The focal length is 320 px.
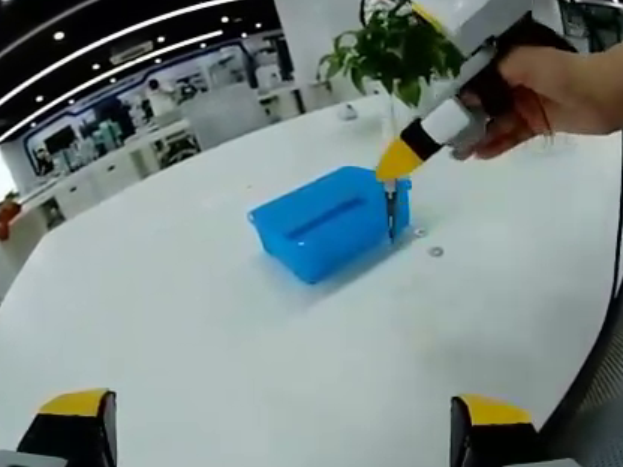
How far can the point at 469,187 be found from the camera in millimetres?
419

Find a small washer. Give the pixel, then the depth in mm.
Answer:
(436, 250), 322 mm

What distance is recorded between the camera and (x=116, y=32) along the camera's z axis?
3145mm

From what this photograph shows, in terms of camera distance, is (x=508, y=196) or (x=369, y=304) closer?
(x=369, y=304)

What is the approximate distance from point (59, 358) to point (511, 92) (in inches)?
21.79

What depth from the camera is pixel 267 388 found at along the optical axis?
0.227 meters

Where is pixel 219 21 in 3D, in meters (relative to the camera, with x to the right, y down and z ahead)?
(-1.397, -3.427, 4.088)

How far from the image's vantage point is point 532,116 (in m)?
0.181

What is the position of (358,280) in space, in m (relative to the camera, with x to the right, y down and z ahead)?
(0.048, 0.047, 0.313)

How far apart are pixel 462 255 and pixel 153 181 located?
91.3 cm

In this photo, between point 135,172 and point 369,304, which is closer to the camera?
point 369,304

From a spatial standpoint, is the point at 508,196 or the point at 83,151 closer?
the point at 508,196

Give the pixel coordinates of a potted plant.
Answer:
(388, 51)

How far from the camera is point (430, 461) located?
0.487ft

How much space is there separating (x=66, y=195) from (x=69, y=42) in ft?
8.727

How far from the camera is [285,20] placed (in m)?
3.127

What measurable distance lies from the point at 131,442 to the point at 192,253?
291 mm

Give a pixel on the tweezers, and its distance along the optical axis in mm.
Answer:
(391, 213), 271 mm

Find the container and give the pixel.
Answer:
(313, 231)

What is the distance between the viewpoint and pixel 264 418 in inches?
8.00

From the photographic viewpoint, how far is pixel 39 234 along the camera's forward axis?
2.335 meters
